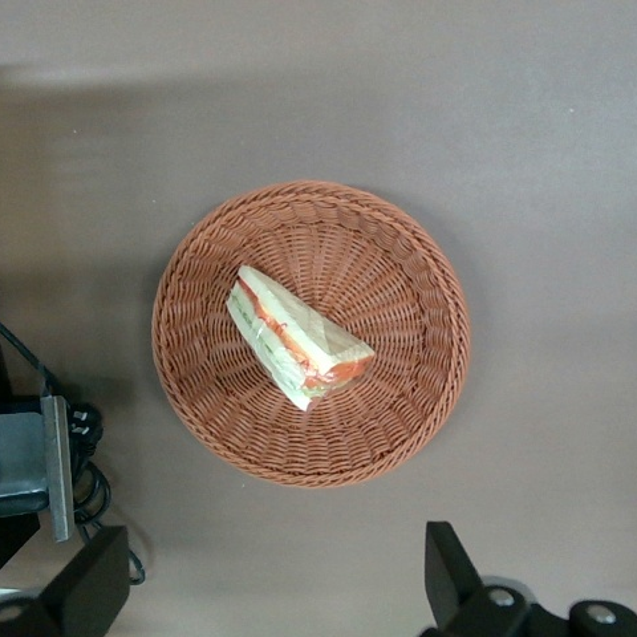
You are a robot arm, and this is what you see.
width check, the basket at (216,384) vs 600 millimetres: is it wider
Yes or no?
No
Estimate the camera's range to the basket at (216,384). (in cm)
52.3 centimetres
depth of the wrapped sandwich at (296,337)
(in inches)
16.6 inches
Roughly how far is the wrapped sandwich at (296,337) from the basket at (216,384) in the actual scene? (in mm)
145 millimetres
